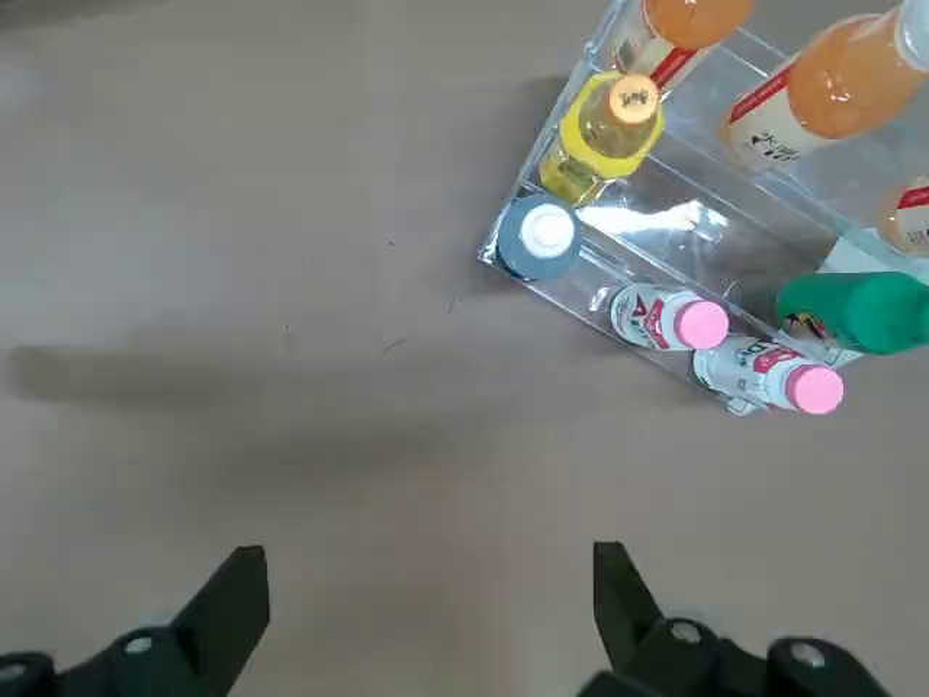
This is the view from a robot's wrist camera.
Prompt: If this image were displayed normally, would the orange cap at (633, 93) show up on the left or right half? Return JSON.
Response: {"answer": "right"}

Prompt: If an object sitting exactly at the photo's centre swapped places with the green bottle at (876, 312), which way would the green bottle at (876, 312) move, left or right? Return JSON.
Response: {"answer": "left"}

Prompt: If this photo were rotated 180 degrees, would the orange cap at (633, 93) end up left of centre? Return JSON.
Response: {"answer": "yes"}

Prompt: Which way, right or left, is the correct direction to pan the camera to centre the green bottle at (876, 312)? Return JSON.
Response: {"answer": "right"}

